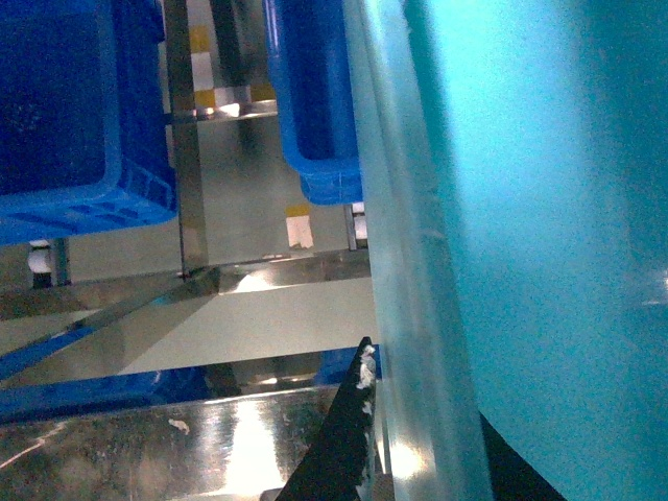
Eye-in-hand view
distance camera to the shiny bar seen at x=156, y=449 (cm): 15.2
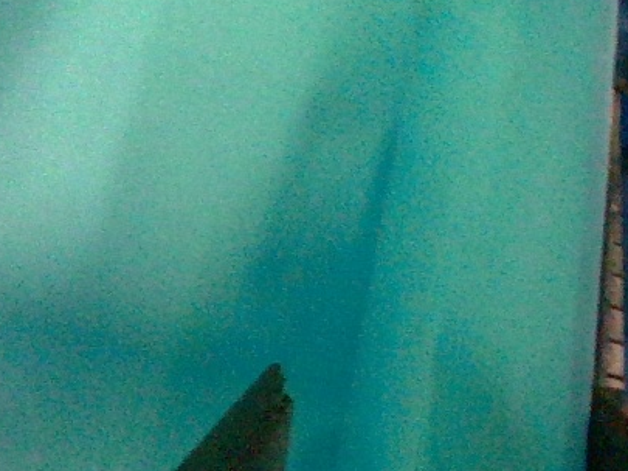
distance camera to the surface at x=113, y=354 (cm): 14.7
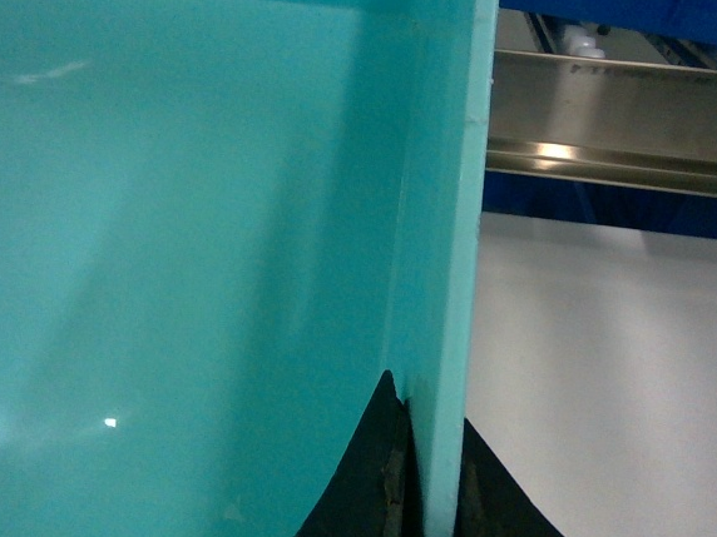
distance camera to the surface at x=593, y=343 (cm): 41.3
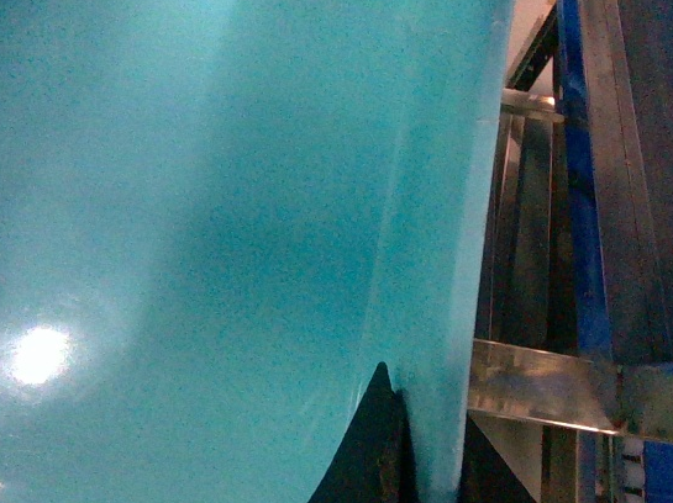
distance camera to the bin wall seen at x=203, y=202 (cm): 17.8
